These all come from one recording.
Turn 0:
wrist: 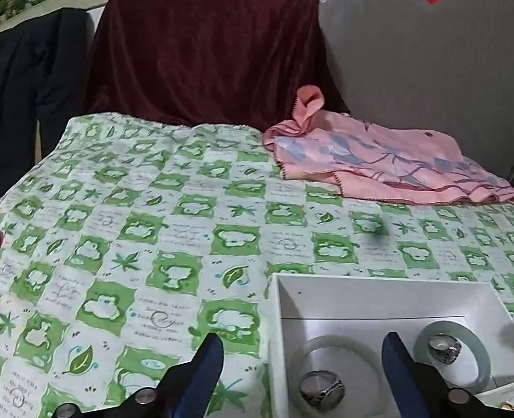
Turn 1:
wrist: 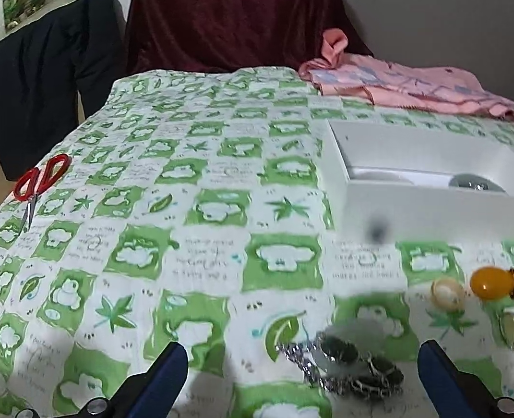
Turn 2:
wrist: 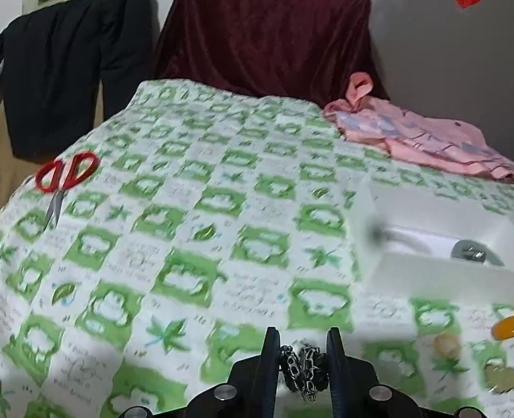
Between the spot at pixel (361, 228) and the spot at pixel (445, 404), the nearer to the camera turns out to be the spot at pixel (445, 404).
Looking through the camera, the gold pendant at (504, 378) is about 13.3 centimeters away.
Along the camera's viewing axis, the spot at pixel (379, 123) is 51.0 centimeters out.
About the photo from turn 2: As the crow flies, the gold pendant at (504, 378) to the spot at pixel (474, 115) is 87.6 centimeters.
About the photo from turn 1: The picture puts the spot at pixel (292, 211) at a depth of 20.4 centimeters.
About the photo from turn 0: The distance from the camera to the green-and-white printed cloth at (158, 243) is 25.7 centimeters.
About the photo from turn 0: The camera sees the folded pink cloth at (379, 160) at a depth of 44.3 centimeters.
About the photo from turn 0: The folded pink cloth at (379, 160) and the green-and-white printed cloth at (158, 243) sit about 35.5 centimeters from each other.
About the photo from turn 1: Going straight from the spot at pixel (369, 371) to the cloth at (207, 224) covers 13.6 centimeters.
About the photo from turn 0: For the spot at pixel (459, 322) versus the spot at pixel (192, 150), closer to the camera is the spot at pixel (459, 322).
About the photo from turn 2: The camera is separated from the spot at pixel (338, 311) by 18.6 centimeters.
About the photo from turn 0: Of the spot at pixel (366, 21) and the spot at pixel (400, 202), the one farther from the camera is the spot at pixel (366, 21).
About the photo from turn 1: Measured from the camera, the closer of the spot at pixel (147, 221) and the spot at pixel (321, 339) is the spot at pixel (321, 339).
